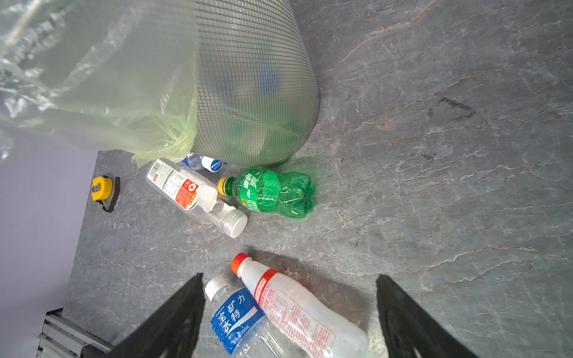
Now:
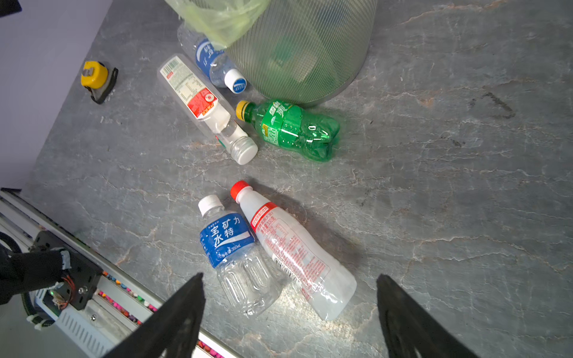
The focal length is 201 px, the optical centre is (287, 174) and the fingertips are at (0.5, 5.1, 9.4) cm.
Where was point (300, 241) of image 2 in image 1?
[301, 310]
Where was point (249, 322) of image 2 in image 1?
out of view
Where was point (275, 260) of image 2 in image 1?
[283, 334]
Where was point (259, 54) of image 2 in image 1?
[216, 148]
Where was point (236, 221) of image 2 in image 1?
[240, 300]
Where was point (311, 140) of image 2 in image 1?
[286, 201]
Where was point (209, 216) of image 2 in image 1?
[217, 299]
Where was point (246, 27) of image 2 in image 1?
[189, 146]
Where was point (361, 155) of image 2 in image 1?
[341, 195]
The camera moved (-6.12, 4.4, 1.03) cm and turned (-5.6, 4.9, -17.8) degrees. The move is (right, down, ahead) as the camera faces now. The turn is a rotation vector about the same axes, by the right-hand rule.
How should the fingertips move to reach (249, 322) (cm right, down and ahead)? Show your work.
Match in image 1: out of view, so can't triangulate
Estimated depth: about 28.9 cm
Right of the camera: about -5.5 cm
Down from the camera: about 19.9 cm
Offset = (right, down, depth) - fingertips = (-5.5, 19.9, 28.9) - (0.5, 5.1, 9.4) = (-6.0, 14.8, 19.5) cm
Between the fingers? no
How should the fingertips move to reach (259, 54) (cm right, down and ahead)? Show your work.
Match in image 1: (216, 148)
Lens distortion: small
Corrected for the turn = (216, 148) rotated by (5.6, -4.9, 17.8) degrees = (210, 102)
Shift in x = 210 - 259 = -49 px
Pixels from centre = 210 - 287 = -77 px
Depth = (focal length * move right - pixels from centre * move ahead) / shift = (201 * (-6.12) - (-77) * 1.03) / (-49) = (-1230.12 - (-79.31)) / (-49) = -1150.81 / (-49) = 23.5 cm
Right of the camera: about -3.4 cm
Down from the camera: about -13.1 cm
Offset = (right, down, depth) - fingertips = (-3.4, -13.1, 23.5) - (0.5, 5.1, 9.4) = (-3.9, -18.2, 14.1) cm
Between the fingers? no
